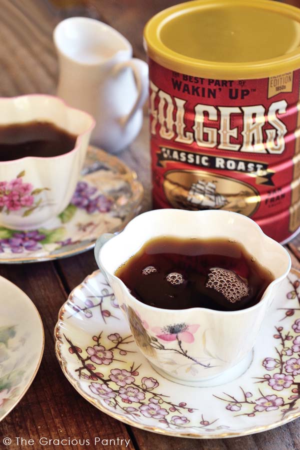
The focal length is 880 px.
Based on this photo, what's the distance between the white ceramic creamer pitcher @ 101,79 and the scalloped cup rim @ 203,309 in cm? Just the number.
29.7
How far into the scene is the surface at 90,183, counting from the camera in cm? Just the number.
68.1
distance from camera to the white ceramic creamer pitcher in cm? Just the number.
69.3
